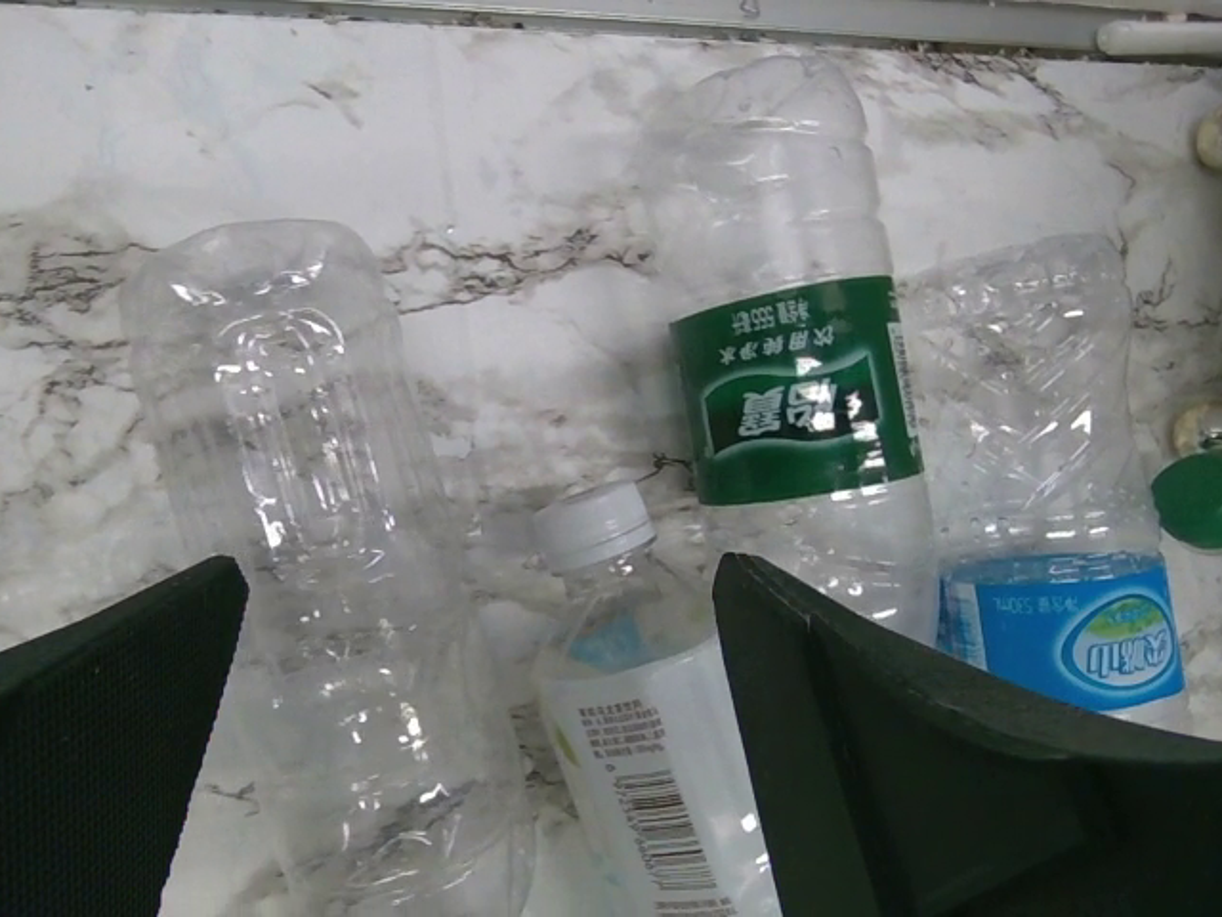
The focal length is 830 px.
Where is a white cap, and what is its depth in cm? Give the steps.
Location: (590, 526)
Edges: (537, 545), (646, 509)
Apparent span = √((646 - 537)² + (545 - 509)²) = 115 px
Physical span ≈ 3.0 cm
Depth = focal length · physical span / apparent span = 830 · 3.0 / 115 = 21.7 cm
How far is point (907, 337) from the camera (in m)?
0.293
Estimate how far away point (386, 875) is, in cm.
23.6
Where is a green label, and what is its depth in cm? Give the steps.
Location: (793, 367)
Edges: (688, 410), (905, 374)
Apparent span = √((905 - 688)² + (410 - 374)²) = 220 px
Physical span ≈ 5.8 cm
Depth = focal length · physical span / apparent span = 830 · 5.8 / 220 = 21.9 cm
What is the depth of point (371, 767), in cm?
23.6
